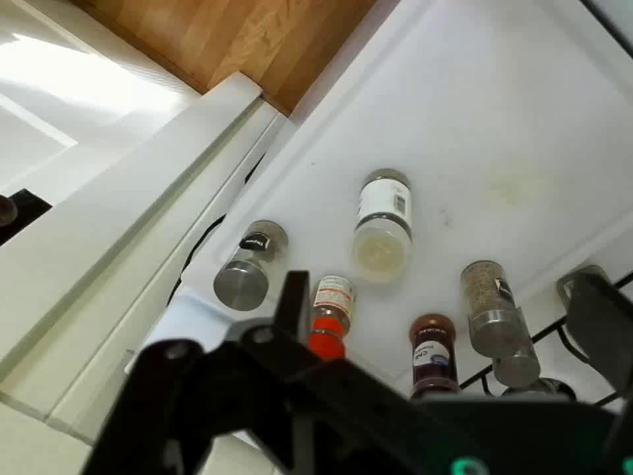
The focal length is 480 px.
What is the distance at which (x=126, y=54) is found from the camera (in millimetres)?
1397

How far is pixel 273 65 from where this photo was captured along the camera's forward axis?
141.3 cm

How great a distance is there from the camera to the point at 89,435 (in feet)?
1.584

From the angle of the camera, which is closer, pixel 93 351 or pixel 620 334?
pixel 620 334

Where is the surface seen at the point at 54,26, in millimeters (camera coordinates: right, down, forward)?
(-666, -538, 1282)

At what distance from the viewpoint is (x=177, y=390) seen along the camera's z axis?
0.097 metres

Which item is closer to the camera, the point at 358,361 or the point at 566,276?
the point at 566,276

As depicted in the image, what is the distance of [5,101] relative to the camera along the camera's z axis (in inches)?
37.68

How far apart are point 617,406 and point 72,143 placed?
1.006 m

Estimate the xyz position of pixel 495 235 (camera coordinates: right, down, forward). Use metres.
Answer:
(0.167, -0.002, 0.442)

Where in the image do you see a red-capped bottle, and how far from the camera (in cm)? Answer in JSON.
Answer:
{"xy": [332, 304], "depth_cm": 45.1}

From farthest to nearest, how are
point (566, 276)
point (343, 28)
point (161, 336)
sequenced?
point (343, 28) → point (161, 336) → point (566, 276)

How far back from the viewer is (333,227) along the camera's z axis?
1.529 feet

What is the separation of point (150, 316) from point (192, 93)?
983 millimetres

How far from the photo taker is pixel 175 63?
145.1 centimetres

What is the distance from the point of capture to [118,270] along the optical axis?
67.4 centimetres

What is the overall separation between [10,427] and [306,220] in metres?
0.315

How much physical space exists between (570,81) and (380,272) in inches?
8.29
